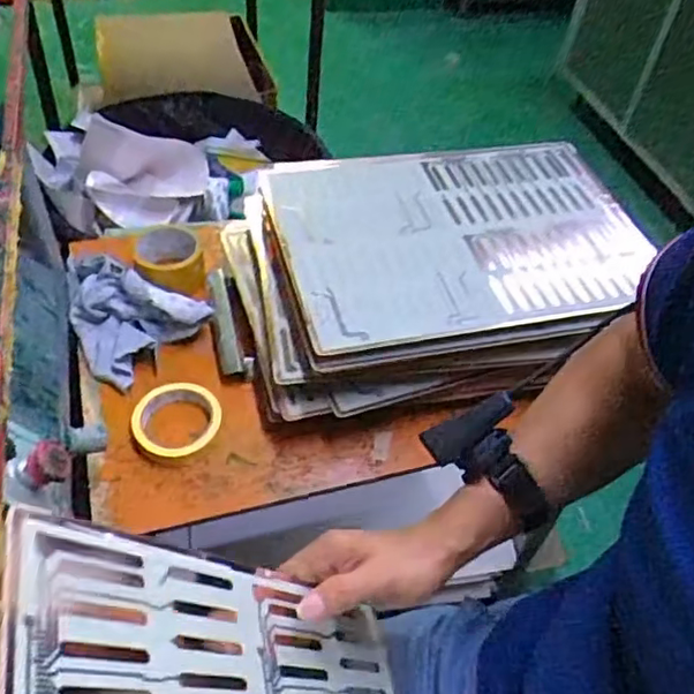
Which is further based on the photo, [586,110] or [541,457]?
[586,110]

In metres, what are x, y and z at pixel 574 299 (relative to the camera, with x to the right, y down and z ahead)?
(0.259, -0.054, 0.799)

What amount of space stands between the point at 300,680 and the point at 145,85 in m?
2.051

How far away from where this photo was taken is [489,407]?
1.705 ft

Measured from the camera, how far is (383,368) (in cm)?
75.1

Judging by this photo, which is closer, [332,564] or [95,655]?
[95,655]

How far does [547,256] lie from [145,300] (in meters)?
0.481

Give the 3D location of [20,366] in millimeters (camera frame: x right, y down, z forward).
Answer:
(-312, 18, 670)

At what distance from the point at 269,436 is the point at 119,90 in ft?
5.672

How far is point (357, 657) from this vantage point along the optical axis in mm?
509

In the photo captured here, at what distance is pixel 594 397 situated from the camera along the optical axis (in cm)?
49.7

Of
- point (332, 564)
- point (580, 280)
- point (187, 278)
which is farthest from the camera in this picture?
point (187, 278)

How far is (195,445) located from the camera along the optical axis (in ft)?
2.533

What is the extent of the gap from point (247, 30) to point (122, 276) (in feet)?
4.615

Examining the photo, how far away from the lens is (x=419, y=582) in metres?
0.468

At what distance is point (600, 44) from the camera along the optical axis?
1.952 meters

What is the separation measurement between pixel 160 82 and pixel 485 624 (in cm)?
199.3

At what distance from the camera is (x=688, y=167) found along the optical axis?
1925mm

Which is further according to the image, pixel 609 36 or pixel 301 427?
pixel 609 36

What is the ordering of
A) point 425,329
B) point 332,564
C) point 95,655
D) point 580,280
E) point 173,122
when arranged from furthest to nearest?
1. point 173,122
2. point 580,280
3. point 425,329
4. point 332,564
5. point 95,655

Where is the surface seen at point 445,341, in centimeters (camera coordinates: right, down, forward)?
(10.5, -0.6, 74.7)

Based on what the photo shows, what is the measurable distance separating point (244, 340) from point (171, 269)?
14.7cm

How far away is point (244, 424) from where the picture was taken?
31.33 inches
